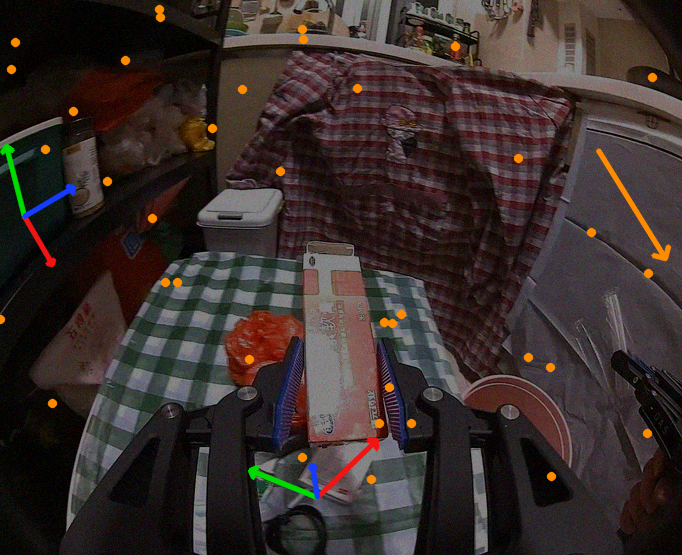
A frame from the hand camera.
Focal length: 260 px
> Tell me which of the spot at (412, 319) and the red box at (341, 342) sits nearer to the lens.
the red box at (341, 342)
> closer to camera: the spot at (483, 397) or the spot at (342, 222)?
the spot at (483, 397)
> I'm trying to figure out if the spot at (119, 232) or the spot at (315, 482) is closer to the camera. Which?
the spot at (315, 482)
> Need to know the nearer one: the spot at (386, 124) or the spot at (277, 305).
the spot at (277, 305)
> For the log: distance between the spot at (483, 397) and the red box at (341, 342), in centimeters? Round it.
39cm
